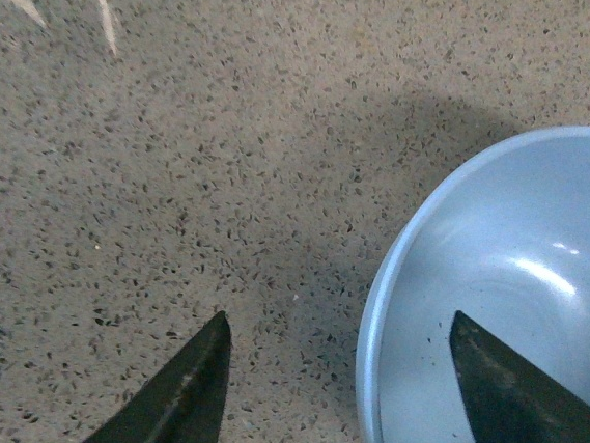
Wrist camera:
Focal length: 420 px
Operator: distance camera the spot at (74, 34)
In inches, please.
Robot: Around 5.9 inches.
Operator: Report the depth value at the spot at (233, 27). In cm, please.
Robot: Looks like 16.1 centimetres.
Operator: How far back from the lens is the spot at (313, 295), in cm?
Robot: About 14.0 centimetres.
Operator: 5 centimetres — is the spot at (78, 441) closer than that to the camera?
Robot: No
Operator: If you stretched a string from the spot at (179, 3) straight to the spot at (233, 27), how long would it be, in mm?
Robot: Somewhere around 22 millimetres.
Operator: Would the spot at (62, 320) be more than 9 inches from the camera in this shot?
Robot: No
